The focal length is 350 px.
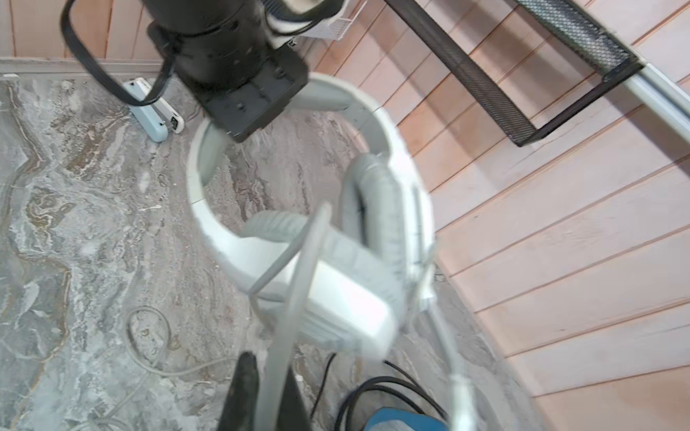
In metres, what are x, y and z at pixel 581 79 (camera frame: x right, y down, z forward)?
(0.329, -0.188, 0.580)

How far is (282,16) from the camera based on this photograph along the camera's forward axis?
0.538 feet

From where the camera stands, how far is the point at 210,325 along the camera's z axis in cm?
40.2

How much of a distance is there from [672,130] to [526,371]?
16.10 inches

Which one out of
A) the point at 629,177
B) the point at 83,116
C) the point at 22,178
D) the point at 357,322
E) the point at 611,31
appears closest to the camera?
the point at 357,322

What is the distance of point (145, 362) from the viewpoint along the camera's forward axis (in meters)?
0.341

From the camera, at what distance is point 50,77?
1.321ft

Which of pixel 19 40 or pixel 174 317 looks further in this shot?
pixel 19 40

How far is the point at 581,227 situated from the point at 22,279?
743 millimetres

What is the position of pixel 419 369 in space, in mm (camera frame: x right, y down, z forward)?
(97, 203, 571)

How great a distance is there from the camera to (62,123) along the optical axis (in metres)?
0.386

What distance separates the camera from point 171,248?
0.411 m

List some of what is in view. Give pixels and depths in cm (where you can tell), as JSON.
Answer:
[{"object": "white cable", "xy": [290, 297]}, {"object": "ear cup", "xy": [325, 292], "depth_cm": 19.6}]

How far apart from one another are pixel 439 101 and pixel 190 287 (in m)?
0.543

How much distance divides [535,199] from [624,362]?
23.8 cm

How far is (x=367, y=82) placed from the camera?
2.514 ft

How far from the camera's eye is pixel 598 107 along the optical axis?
1.904 feet

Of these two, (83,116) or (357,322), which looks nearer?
(357,322)
